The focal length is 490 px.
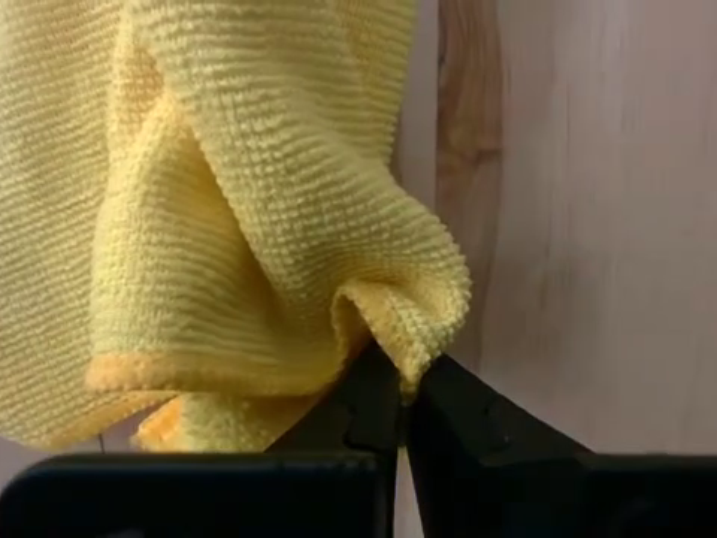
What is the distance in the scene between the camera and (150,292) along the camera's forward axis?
0.10 metres

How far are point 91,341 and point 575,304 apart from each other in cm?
11.9

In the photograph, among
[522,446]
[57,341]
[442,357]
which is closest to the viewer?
[522,446]

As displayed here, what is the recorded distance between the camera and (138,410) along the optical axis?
118mm

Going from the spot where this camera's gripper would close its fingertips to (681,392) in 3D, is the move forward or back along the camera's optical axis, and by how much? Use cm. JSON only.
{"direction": "forward", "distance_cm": 2.2}

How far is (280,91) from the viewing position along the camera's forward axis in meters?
0.09

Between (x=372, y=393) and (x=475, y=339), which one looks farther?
(x=475, y=339)

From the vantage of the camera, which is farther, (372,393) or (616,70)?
(616,70)

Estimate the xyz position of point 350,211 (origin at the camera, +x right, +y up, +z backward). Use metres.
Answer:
(-0.002, 0.011, -0.096)

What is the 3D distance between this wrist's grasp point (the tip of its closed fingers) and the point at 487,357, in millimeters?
28

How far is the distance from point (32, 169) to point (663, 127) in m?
0.15

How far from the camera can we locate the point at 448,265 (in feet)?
0.32

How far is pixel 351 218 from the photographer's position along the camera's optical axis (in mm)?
97

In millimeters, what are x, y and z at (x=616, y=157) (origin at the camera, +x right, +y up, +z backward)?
(64, 28, -120)

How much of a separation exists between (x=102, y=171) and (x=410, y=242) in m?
0.07

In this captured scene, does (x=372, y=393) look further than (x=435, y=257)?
No

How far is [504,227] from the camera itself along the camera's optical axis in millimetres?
120

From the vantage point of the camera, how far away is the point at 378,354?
9.0 cm

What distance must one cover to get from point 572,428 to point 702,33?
0.344 feet

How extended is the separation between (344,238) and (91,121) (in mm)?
64

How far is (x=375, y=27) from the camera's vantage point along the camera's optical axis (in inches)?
4.08

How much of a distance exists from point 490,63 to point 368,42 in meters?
0.03

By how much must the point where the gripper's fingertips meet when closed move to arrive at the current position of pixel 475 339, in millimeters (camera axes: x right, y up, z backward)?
(19, 2, -15)

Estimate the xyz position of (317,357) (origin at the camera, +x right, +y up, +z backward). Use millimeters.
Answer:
(-9, -20, -110)

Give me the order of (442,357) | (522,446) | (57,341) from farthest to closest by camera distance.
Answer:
1. (57,341)
2. (442,357)
3. (522,446)

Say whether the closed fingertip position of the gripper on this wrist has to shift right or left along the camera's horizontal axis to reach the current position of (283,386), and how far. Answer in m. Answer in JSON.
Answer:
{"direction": "left", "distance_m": 0.027}

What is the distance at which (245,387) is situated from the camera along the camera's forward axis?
0.10 metres
